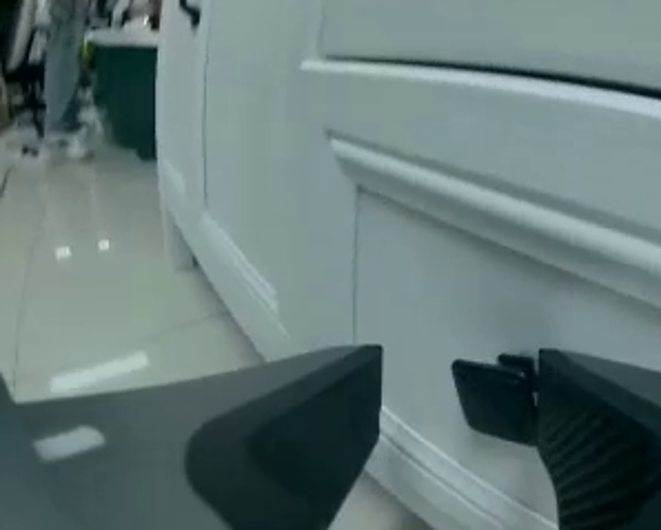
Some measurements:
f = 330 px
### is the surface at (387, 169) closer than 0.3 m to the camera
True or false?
true

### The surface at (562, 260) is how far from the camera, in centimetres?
around 7.3 cm

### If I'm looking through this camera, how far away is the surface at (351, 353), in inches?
around 3.8 in

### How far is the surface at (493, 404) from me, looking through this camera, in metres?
around 0.106 m

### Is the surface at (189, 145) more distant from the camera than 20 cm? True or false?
true

